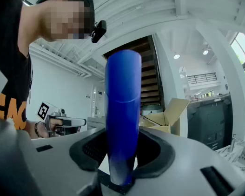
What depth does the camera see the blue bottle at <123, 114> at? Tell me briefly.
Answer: In camera coordinates, the blue bottle at <123, 114> has a depth of 2.4 inches.
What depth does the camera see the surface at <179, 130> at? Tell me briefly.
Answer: In camera coordinates, the surface at <179, 130> has a depth of 26.4 inches.
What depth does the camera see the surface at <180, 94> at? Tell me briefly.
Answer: In camera coordinates, the surface at <180, 94> has a depth of 27.6 inches.
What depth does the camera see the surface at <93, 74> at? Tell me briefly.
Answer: In camera coordinates, the surface at <93, 74> has a depth of 105.1 inches.
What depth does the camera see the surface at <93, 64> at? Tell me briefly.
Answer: In camera coordinates, the surface at <93, 64> has a depth of 89.4 inches.
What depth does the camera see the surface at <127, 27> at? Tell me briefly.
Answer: In camera coordinates, the surface at <127, 27> has a depth of 39.1 inches.
